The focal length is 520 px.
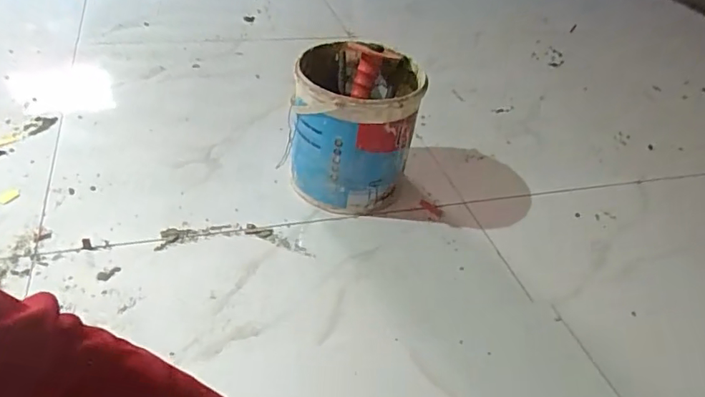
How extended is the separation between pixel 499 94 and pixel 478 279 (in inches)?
20.32

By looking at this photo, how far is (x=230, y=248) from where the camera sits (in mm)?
696

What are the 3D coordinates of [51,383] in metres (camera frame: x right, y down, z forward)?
(-0.139, 0.086, 0.240)

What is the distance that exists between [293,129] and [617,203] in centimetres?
53.8

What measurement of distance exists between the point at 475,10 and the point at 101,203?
1.203 metres

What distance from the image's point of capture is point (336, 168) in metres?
0.716

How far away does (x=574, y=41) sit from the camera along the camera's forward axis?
137.6cm

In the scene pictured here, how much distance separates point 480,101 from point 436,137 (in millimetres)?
166

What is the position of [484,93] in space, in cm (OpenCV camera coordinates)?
(27.3, -21.8, 108.6)

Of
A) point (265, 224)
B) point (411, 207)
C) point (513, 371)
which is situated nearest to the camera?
point (513, 371)

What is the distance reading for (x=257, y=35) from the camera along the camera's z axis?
3.913 feet

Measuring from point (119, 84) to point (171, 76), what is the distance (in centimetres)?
9.9

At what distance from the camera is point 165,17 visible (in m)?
1.160

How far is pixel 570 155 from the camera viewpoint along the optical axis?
0.993m

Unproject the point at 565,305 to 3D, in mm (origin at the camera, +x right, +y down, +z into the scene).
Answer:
(270, 136, 679)

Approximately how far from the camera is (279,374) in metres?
0.559

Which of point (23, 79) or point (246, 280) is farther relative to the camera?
point (23, 79)

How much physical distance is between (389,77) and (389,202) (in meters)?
0.183

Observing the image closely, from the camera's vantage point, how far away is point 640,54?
4.429 ft

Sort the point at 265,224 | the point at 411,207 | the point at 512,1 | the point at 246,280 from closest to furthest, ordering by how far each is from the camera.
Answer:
the point at 246,280 < the point at 265,224 < the point at 411,207 < the point at 512,1

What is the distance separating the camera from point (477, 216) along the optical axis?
0.813m

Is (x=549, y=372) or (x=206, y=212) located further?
(x=206, y=212)

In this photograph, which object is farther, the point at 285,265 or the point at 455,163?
the point at 455,163
